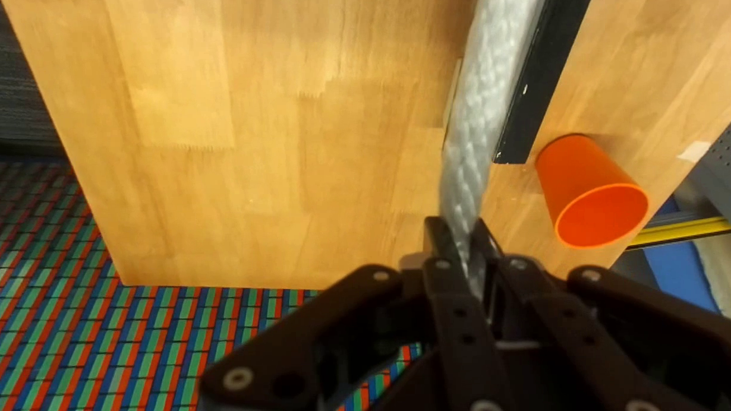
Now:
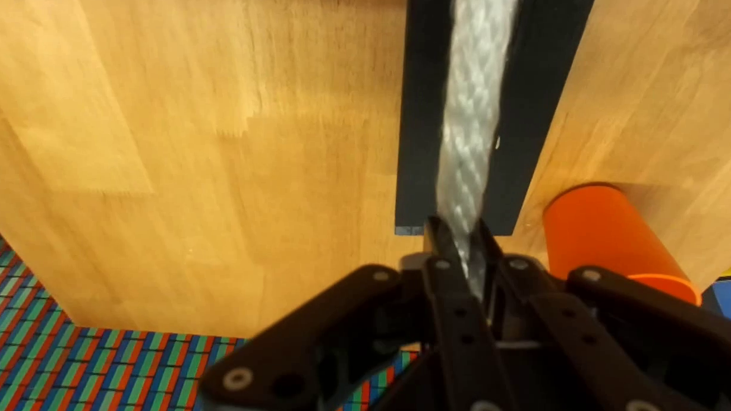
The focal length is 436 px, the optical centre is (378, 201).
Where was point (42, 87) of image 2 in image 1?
[166, 54]
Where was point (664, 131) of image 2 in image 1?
[621, 93]
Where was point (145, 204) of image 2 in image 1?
[223, 158]
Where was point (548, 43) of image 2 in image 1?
[563, 21]
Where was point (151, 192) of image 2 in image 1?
[231, 147]
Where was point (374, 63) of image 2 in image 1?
[429, 39]
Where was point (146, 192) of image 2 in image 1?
[227, 147]
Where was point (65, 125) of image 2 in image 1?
[175, 87]
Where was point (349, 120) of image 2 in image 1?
[403, 84]
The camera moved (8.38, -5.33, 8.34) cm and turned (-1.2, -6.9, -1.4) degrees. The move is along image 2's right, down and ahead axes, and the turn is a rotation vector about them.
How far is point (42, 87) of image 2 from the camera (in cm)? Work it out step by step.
In image 1: (166, 54)
Lens distortion: small
With the camera's turn undone = (166, 54) rotated by (1.2, 6.9, 1.4) degrees = (230, 47)
Disparity in x = 230 − 42 = 188 px
Pixels from centre = 230 − 378 = -148 px
Depth = (focal length × move right − pixels from centre × move ahead) ÷ disparity = (436 × 8.38 − (-148) × 8.34) ÷ 188 = (3653.68 − (-1234.32)) ÷ 188 = 4888 ÷ 188 = 26.0 cm
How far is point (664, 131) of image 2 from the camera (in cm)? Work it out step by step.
In image 1: (621, 93)
Lens distortion: small
With the camera's turn undone = (621, 93) rotated by (1.2, 6.9, 1.4) degrees = (700, 81)
Disparity in y = 81 − 131 = -50 px
Pixels from centre = 81 − 201 = -120 px
Depth = (focal length × move down − pixels from centre × move ahead) ÷ disparity = (436 × (-5.33) − (-120) × 8.34) ÷ (-50) = (-2323.88 − (-1000.8)) ÷ (-50) = -1323.08 ÷ (-50) = 26.5 cm
